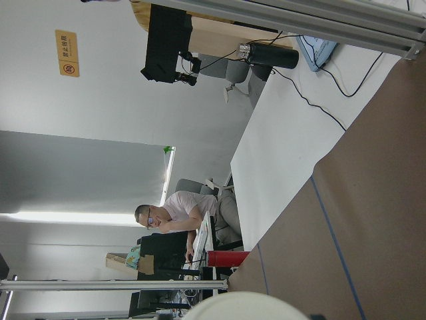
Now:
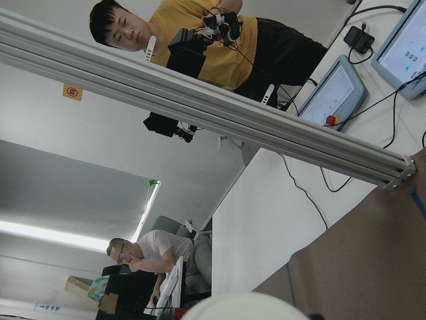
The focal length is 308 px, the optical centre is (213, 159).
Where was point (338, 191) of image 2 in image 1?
[354, 94]
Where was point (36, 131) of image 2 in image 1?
[43, 116]
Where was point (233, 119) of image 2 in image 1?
out of view
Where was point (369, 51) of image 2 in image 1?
out of view
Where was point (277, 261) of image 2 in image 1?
[301, 184]
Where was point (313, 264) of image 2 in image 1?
[338, 167]
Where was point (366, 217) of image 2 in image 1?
[389, 99]
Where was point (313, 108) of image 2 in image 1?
hidden
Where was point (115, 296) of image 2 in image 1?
[151, 257]
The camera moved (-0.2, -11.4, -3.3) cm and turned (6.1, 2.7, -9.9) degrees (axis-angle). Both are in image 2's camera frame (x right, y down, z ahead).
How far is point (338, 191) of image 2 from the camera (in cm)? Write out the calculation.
Match in image 1: (354, 94)
Lens distortion: small
Corrected for the turn = (354, 94) rotated by (-6.1, -2.7, 9.9) degrees = (341, 151)
Parallax in y = 151 - 191 = -40 px
Pixels from centre = 151 - 159 = -8 px
Depth = (focal length * move down - pixels from centre * move ahead) / parallax = (308 * (-11.4) - (-8) * (-3.3)) / (-40) = (-3511.2 - 26.4) / (-40) = -3537.6 / (-40) = 88.4 cm
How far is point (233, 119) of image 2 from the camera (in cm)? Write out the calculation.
Match in image 1: out of view, so can't triangulate
Depth ~ 45.5 cm
